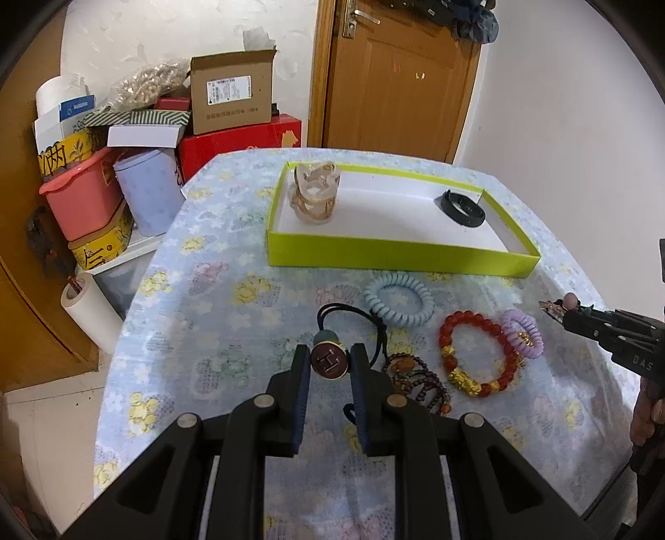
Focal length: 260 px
Who is nearer to the camera, the spot at pixel 230,168 or the spot at pixel 206,416?
a) the spot at pixel 206,416
b) the spot at pixel 230,168
a) the spot at pixel 206,416
How far into the scene is the spot at pixel 391,305, counting from the camera?
a) 10 centimetres
b) 18 centimetres
b) 18 centimetres
is the spot at pixel 139,400 closer than 5 centimetres to the camera
a) Yes
b) No
b) No
